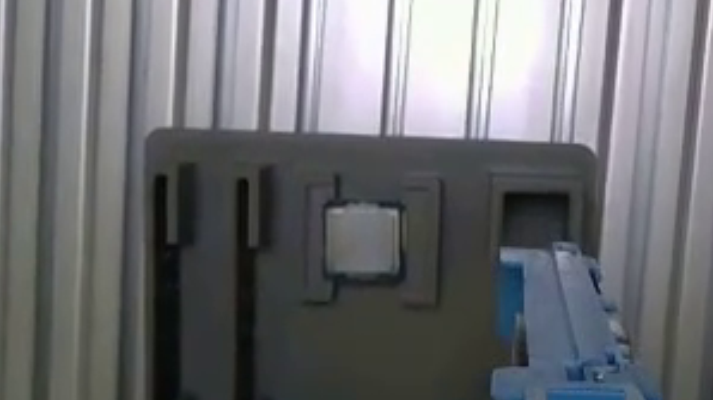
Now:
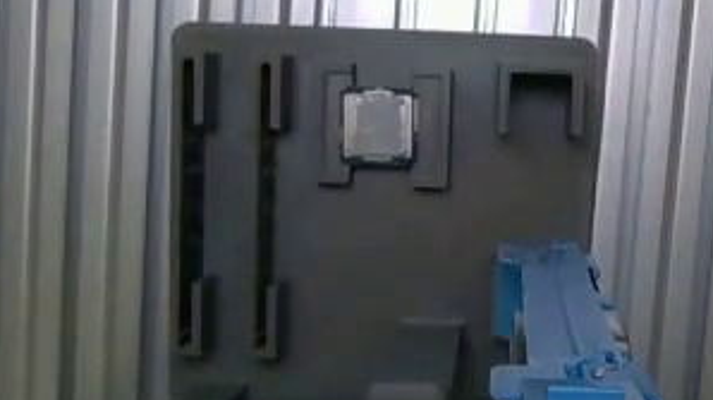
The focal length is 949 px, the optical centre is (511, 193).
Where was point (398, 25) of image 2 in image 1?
[384, 131]
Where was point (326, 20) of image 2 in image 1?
[308, 126]
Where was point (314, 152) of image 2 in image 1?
[296, 268]
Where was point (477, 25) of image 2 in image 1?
[468, 131]
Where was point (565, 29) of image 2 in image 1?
[562, 135]
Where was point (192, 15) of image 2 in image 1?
[166, 121]
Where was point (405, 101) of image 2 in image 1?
[392, 214]
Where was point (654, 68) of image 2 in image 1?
[657, 174]
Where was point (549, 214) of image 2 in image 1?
hidden
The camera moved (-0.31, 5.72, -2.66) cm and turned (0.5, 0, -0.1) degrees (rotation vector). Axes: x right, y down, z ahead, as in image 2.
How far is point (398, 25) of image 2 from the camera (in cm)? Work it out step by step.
In image 1: (384, 131)
Lens distortion: small
With the camera's turn undone = (384, 131) rotated by (-0.5, 0, 0.1) degrees = (384, 139)
Parallax in y = 139 - 25 = 114 px
Pixels from centre = 139 - 193 = -54 px
Depth = (focal length * move down - pixels from centre * move ahead) / parallax = (949 * 5.72 - (-54) * (-2.66)) / 114 = (5428.28 - 143.64) / 114 = 5284.64 / 114 = 46.4 cm
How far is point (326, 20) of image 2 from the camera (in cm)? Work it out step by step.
In image 1: (308, 126)
Lens distortion: small
With the camera's turn undone = (308, 126) rotated by (-0.5, 0, 0.1) degrees = (308, 134)
Parallax in y = 134 - 20 = 114 px
Pixels from centre = 134 - 193 = -59 px
Depth = (focal length * move down - pixels from centre * move ahead) / parallax = (949 * 5.72 - (-59) * (-2.66)) / 114 = (5428.28 - 156.94) / 114 = 5271.34 / 114 = 46.2 cm
